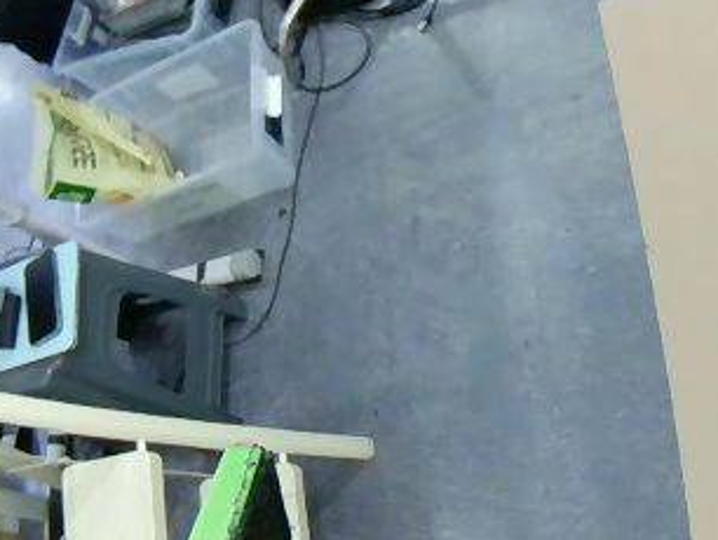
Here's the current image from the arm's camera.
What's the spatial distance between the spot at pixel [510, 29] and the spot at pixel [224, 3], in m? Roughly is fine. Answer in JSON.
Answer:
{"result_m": 0.8}
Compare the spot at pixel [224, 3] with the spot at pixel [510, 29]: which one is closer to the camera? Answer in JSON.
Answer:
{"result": "spot at pixel [510, 29]"}
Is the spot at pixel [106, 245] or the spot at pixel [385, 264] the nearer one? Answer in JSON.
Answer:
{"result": "spot at pixel [385, 264]"}
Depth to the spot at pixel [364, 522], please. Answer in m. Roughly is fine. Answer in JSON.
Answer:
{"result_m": 1.6}
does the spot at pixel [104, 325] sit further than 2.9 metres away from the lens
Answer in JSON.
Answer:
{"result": false}
